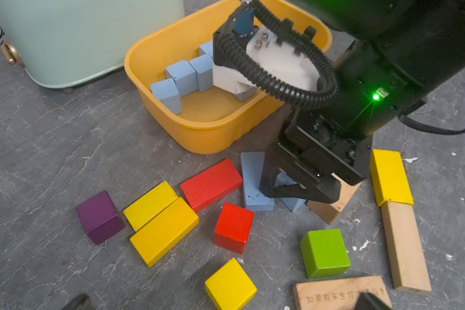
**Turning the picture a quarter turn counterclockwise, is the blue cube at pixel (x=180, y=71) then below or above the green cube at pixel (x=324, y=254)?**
Below

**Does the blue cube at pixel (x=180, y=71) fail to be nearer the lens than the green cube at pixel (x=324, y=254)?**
Yes

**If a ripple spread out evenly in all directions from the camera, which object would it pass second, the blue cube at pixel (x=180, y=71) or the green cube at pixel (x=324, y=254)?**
The blue cube

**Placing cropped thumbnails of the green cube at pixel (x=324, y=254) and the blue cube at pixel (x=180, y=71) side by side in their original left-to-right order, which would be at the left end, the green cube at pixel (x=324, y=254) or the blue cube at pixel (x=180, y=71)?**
The blue cube

